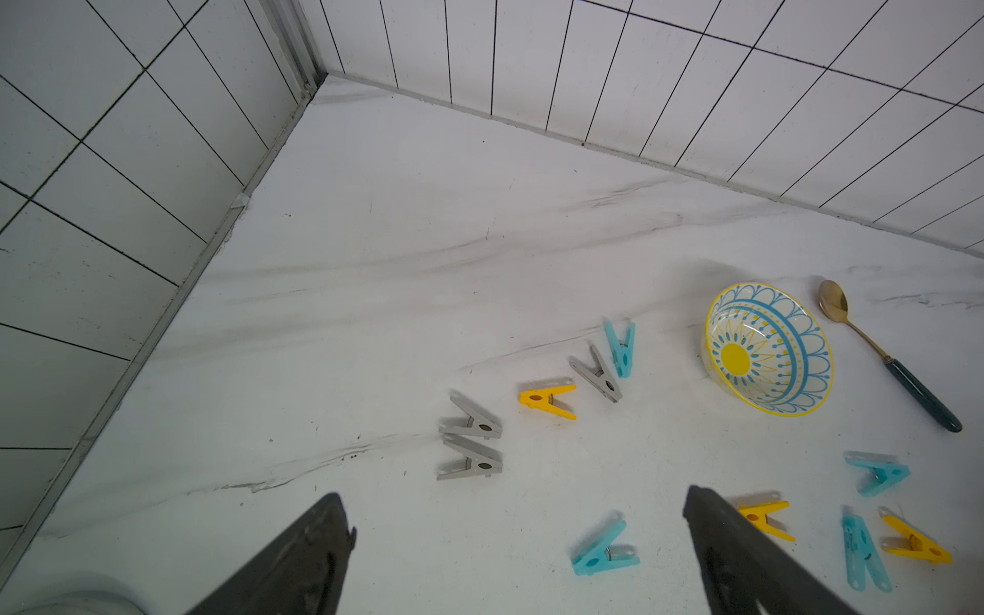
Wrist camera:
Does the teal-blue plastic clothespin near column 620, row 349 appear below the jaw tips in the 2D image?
No.
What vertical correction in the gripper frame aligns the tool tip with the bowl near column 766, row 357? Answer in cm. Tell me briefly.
Move the gripper 11.7cm down.
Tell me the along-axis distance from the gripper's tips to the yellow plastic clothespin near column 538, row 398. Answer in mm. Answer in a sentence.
To be level with the yellow plastic clothespin near column 538, row 398, the gripper must still advance 194mm.
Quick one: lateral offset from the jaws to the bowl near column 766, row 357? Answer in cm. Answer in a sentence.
To be in line with the bowl near column 766, row 357, the fingertips should slide 27.0cm right.
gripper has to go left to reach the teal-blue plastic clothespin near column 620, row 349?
No.
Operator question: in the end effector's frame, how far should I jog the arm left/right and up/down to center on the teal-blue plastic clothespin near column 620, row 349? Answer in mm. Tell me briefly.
It's 115mm right and 105mm down.
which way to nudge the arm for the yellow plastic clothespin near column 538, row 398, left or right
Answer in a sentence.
The yellow plastic clothespin near column 538, row 398 is positioned to the gripper's right.
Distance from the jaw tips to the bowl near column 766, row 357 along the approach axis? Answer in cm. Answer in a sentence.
Ignoring sideways offset, the bowl near column 766, row 357 is ahead of the fingertips along the gripper's pointing direction by 23.7cm.
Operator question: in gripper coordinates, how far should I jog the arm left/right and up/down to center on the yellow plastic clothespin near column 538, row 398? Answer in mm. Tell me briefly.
Move the gripper 30mm right and 131mm down.
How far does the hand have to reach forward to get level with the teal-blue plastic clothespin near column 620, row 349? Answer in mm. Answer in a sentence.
The approach depth from the fingertips to the teal-blue plastic clothespin near column 620, row 349 is about 234mm.
